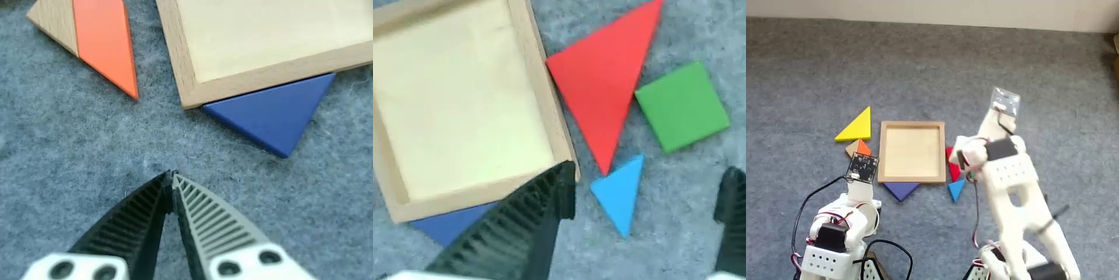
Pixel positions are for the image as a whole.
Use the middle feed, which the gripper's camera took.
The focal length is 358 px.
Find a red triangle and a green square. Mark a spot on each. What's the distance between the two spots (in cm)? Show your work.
Red triangle: pixel (606, 80), depth ≈ 18.2 cm
Green square: pixel (682, 107), depth ≈ 17.6 cm
Offset across the image ≈ 4.0 cm
Depth offset = 18.2 - 17.6 = 0.6 cm
Total distance = √(offset across the image² + depth offset²) = √(4.0² + 0.6²) = 4.0 cm
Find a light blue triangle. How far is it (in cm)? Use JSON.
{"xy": [621, 191], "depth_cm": 18.8}
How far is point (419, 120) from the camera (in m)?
0.22
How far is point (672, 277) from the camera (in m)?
0.20
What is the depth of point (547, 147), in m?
0.20
